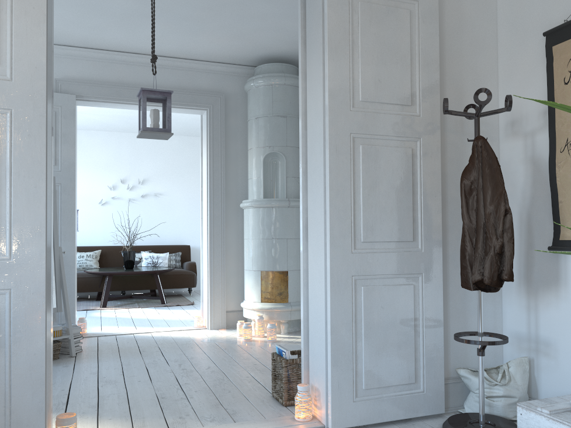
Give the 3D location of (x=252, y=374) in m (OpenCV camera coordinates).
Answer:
(-0.23, 1.13, 3.62)

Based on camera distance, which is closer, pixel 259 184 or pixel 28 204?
pixel 28 204

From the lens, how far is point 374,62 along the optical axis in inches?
105

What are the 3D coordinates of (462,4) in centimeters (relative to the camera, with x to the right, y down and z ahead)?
(102, -120, 299)

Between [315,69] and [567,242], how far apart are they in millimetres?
1552

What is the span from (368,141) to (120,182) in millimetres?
7163

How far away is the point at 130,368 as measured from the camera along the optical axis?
384cm

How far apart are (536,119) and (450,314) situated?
1.15m

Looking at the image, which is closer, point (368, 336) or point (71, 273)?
point (368, 336)

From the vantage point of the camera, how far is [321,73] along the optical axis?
2682 mm

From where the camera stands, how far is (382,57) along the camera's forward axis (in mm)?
2695

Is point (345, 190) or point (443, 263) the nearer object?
point (345, 190)

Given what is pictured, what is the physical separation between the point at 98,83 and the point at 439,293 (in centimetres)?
395

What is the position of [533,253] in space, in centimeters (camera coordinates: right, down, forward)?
(134, 21, 279)

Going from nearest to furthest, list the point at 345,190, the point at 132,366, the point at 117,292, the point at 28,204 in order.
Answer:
the point at 28,204, the point at 345,190, the point at 132,366, the point at 117,292

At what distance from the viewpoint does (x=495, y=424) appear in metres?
2.51

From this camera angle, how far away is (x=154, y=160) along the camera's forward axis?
30.3ft

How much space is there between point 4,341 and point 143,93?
212 cm

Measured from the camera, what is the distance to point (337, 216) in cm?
257

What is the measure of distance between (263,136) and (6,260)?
3431 millimetres

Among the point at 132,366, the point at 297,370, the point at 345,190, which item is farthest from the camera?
the point at 132,366

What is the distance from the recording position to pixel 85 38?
483 centimetres

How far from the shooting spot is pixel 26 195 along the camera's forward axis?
2101 mm
